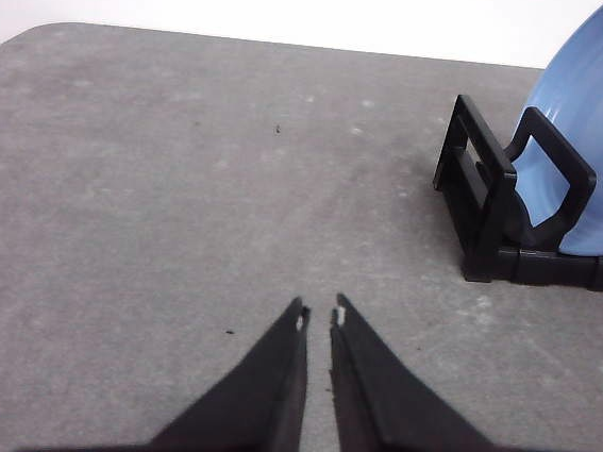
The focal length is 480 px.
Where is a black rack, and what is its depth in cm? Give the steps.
Position in the image: (505, 249)
Opposite edges: (536, 284), (548, 121)
Size in pixels = √((548 - 536)² + (284 - 121)²) = 163 px
Real size ≈ 11.3 cm
Depth = focal length · real size / size in pixels = 480 · 11.3 / 163 = 33.3 cm
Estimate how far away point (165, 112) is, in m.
0.477
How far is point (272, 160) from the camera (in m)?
0.417
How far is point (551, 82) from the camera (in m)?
0.385
